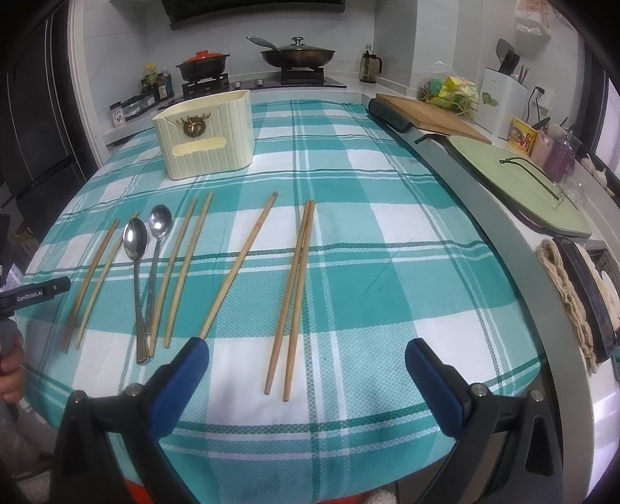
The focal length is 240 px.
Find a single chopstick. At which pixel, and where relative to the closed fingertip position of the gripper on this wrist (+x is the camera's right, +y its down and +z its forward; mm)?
(237, 266), offset (-70, -38, 107)

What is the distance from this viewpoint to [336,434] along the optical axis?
140mm

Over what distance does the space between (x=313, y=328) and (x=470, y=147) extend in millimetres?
413

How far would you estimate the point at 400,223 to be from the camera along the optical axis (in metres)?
0.284

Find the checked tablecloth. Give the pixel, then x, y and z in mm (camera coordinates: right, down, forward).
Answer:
(348, 294), at (40, 24, 219)

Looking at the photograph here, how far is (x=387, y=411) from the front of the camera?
0.490ft

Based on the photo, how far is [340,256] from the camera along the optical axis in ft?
0.821

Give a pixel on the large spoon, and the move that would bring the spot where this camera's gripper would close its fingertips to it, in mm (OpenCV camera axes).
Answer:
[135, 248], offset (-215, -62, 114)

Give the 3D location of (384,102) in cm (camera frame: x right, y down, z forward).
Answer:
(21.7, -45.3, 51.1)

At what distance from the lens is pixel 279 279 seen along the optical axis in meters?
0.232

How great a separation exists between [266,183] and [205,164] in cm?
12.4

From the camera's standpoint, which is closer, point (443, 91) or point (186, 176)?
point (186, 176)

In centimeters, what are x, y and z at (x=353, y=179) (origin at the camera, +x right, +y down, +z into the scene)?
(7.4, -13.8, 34.8)

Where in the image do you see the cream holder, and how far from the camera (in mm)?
(205, 135), 312 mm

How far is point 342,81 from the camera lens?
34.63 inches

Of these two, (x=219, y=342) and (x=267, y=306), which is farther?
(x=267, y=306)

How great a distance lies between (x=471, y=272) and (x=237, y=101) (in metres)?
0.396

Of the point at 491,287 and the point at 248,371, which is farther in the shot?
the point at 491,287

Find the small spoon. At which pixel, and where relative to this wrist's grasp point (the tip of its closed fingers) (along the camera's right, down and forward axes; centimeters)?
[159, 232], offset (-19.2, -8.3, 13.6)

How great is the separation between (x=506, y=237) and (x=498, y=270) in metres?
0.043

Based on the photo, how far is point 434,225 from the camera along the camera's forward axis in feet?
0.930

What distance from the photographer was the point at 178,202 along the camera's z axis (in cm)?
31.5
